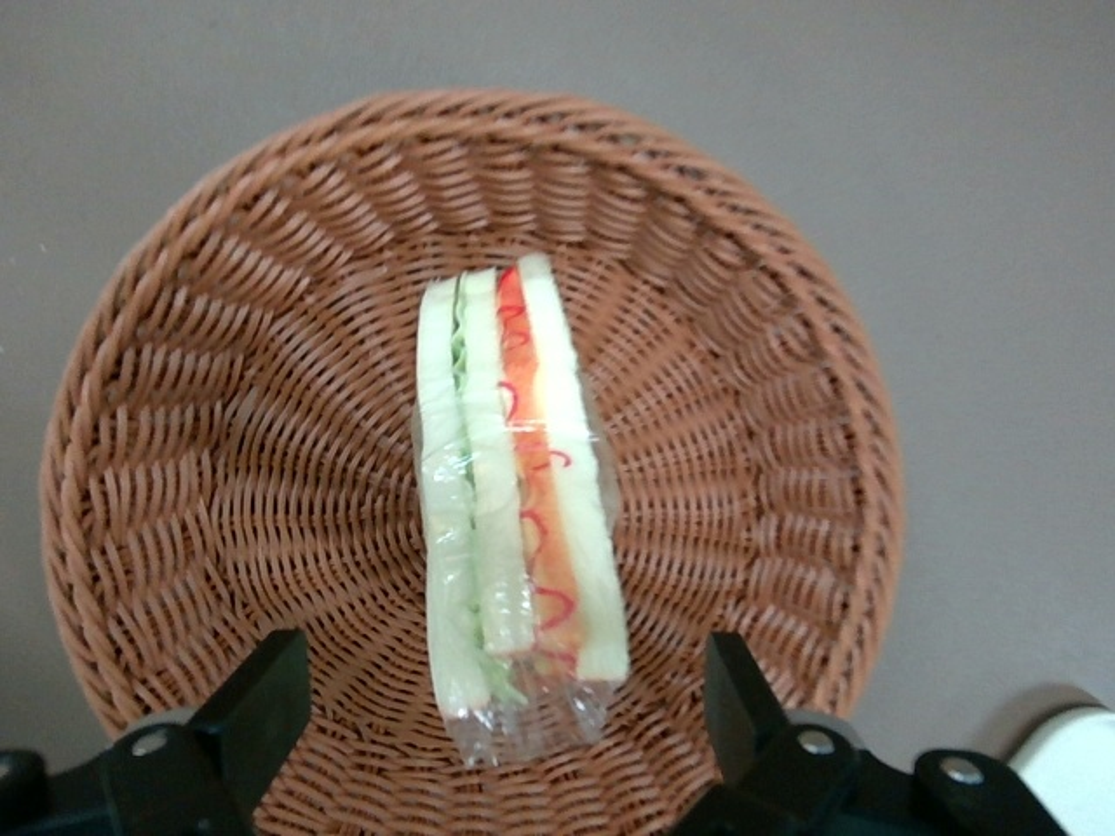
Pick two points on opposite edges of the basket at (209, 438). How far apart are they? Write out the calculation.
Actual size: about 28.9 cm
Edges: (42, 463), (899, 463)
Apparent size = 899 - 42 = 857 px
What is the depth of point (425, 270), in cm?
25.9
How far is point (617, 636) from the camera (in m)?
0.17
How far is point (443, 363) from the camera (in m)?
0.21
